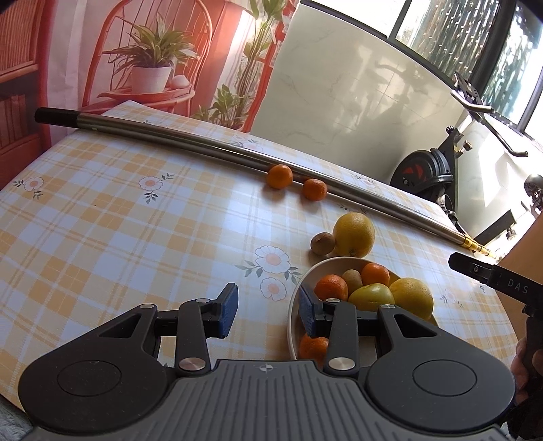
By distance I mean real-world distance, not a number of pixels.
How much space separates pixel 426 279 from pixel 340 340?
1.159 feet

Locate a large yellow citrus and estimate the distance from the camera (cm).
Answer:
(353, 234), 28.1 cm

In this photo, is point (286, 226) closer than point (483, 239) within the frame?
Yes

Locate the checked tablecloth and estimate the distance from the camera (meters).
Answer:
[102, 220], 0.225 meters

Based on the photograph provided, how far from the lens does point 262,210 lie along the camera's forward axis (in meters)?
0.325

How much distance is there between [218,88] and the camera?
0.861 metres

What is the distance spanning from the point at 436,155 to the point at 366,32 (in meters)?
0.781

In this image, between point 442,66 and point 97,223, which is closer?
point 97,223

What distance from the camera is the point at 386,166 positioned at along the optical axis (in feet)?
5.050

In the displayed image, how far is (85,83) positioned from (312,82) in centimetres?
115.5

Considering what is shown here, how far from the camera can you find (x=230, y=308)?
11.2cm

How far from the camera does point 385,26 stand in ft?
3.404

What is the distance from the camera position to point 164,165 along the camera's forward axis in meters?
0.329

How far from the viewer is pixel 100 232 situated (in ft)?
0.703

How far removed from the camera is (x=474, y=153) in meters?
1.070

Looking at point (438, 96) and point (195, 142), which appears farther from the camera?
point (438, 96)

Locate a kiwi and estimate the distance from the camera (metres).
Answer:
(322, 243), 0.285 metres

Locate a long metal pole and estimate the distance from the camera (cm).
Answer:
[217,149], 37.1 cm

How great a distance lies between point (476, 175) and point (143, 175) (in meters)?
1.574

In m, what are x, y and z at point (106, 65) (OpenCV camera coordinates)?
(-0.389, -0.398, 0.426)

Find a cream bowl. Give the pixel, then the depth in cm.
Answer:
(307, 276), 22.8 cm

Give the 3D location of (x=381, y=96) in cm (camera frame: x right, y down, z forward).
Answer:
(68.3, -78.8, 125.1)
